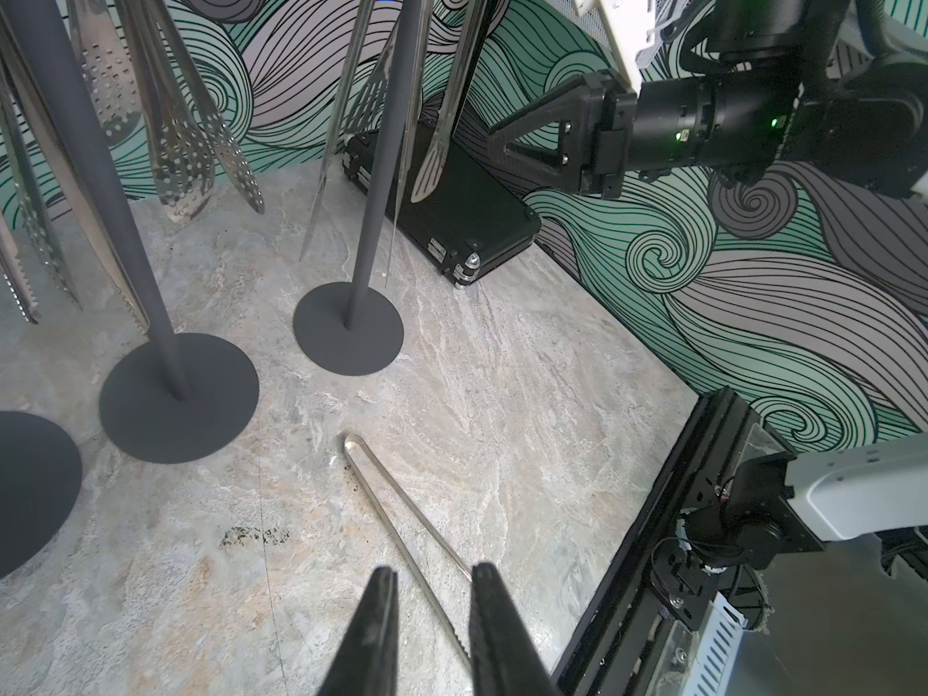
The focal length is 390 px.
Move the jaws to point at the pole located at column 36, row 25: how far each way? -> 0.157 m left / 0.128 m up
What is the remaining forward travel for the fingers to reach the pole located at column 36, row 25? -> 0.131 m
